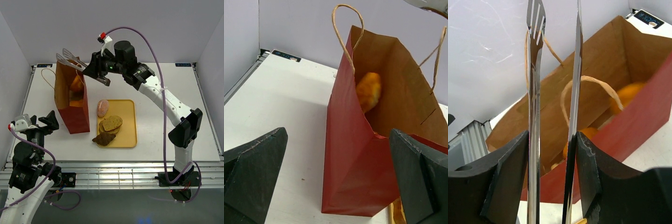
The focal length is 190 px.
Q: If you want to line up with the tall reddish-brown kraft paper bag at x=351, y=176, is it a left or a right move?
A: right
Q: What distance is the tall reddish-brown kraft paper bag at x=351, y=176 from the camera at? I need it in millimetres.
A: roughly 268 millimetres
